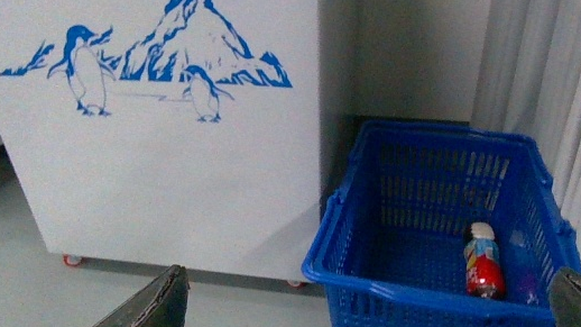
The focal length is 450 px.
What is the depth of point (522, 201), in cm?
75.4
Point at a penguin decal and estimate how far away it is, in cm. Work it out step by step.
Pixel: (85, 71)
Opposite edges: (53, 65), (113, 75)
Apparent size = √((113 − 53)² + (75 − 65)²) = 61 px
Actual size ≈ 9.0 cm
Distance = focal length × actual size / apparent size = 450 × 9.0 / 61 = 66.4 cm
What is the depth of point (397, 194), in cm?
91.4
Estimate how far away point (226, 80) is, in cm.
61.4
